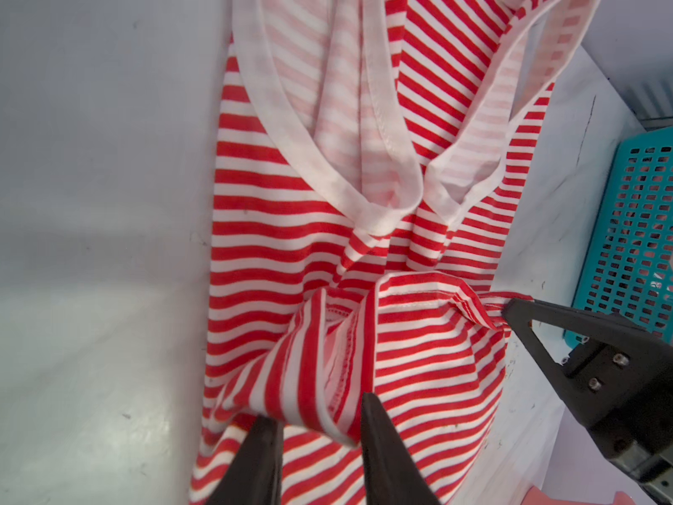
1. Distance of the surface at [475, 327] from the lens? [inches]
8.1 inches from the camera.
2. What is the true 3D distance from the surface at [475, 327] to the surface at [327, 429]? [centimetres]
My estimate is 16.2 centimetres.
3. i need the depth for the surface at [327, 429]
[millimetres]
The depth is 80 millimetres.
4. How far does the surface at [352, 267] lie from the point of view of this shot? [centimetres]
Looks like 14.6 centimetres.
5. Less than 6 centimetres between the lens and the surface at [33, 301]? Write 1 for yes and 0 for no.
0
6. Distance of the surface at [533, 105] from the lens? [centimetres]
The depth is 21.6 centimetres.
